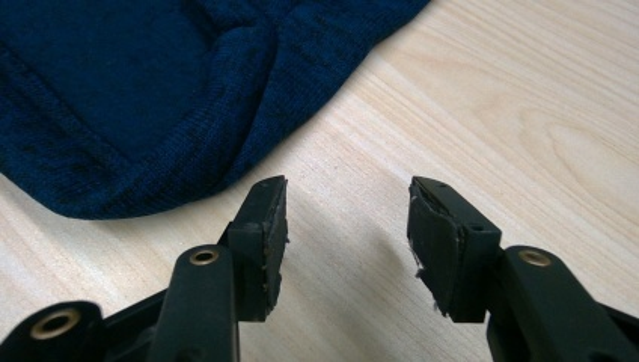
Input: Can you tell how far point (597,139) is from the camera? Reply in plain English.
Output: It's 14.8 centimetres away.
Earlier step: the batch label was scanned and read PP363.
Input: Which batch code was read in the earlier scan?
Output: The batch code was PP363.
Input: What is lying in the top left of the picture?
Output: A piece of knitted fabric
Input: Is distance camera to point (448,190) smaller than 4 centimetres? Yes or no?
Output: no
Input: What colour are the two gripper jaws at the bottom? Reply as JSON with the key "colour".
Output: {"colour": "black"}
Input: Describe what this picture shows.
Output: Two black gripper jaws are open above a pale wood-grain surface, with a dark blue knitted cloth lying at the upper left.
